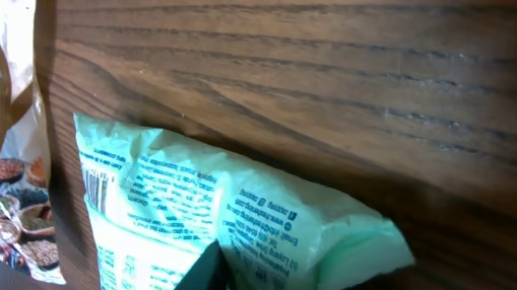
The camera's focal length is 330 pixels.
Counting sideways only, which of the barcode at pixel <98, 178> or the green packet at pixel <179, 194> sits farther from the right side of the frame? the barcode
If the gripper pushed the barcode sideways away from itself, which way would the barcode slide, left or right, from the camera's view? left
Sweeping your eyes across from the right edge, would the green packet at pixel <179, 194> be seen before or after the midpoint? after
